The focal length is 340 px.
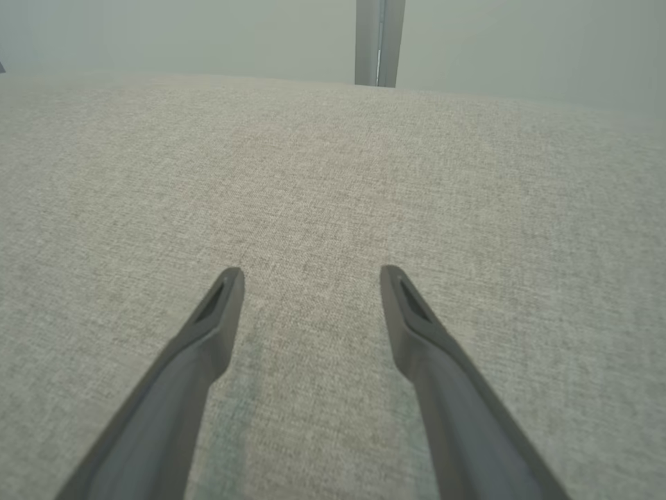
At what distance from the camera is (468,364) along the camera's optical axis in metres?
0.076

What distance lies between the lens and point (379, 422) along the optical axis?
0.100 meters

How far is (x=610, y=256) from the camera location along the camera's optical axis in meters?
0.144

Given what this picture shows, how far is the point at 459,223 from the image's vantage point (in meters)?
0.155

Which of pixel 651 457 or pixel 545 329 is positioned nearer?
pixel 651 457

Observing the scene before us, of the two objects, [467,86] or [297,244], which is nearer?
[297,244]

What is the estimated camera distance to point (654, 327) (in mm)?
123

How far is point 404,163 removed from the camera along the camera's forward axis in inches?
7.38

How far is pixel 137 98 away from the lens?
0.858ft

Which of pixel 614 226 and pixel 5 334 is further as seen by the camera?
pixel 614 226

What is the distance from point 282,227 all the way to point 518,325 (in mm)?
97

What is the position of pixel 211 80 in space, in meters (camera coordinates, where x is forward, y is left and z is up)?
(0.288, 0.106, 0.149)

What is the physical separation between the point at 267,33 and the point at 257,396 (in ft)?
1.872

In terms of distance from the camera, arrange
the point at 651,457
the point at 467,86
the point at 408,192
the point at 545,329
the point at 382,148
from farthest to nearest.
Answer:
the point at 467,86 → the point at 382,148 → the point at 408,192 → the point at 545,329 → the point at 651,457

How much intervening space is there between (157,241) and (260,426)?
93 millimetres

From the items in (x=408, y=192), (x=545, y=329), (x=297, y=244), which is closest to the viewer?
(x=545, y=329)

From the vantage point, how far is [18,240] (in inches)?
5.76

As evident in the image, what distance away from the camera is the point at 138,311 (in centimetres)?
12.2

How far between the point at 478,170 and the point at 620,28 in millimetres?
410

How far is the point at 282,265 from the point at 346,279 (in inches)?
1.04

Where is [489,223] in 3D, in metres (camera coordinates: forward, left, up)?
(0.155, -0.067, 0.011)

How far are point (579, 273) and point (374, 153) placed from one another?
0.360 feet

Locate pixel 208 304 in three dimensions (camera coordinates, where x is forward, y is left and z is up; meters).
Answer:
(0.089, 0.033, -0.015)
